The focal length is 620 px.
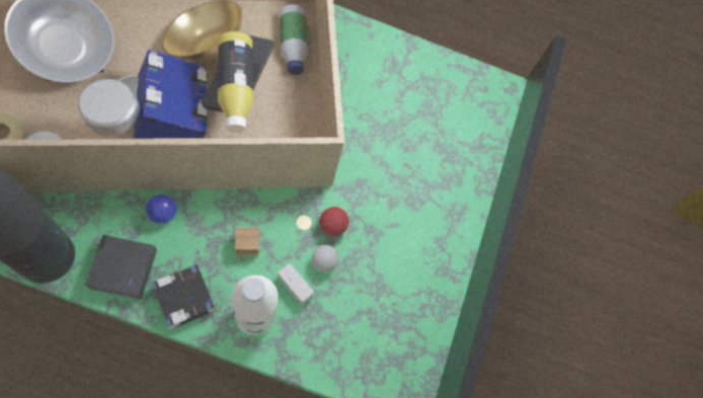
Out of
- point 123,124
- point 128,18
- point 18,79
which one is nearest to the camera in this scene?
point 123,124

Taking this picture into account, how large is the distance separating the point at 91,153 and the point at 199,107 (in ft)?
0.615

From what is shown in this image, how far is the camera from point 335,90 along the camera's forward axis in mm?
971

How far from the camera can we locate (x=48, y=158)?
91.4 centimetres

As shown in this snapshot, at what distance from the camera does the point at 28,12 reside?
106.7 cm

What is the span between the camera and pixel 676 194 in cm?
224.3

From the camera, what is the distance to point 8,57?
1.102 m

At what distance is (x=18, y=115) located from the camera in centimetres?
106.4

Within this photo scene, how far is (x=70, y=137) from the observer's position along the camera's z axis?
106.2cm

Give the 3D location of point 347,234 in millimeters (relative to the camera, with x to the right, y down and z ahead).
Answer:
(-6, 61, 1067)

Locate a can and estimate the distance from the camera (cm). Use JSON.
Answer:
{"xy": [108, 107], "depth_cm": 94.7}

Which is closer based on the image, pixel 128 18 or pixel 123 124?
pixel 123 124

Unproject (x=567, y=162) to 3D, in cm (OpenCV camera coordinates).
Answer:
(78.2, -13.2, 223.2)

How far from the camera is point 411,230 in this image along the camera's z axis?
42.73 inches

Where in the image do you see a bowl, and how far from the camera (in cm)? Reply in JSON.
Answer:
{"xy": [59, 34], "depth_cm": 109.7}

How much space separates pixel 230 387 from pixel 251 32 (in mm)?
1068

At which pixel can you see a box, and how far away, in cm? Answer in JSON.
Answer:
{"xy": [170, 98], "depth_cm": 99.8}

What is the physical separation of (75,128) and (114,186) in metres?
0.137

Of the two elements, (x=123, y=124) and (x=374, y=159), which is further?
(x=374, y=159)

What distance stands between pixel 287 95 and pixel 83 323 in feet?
3.558
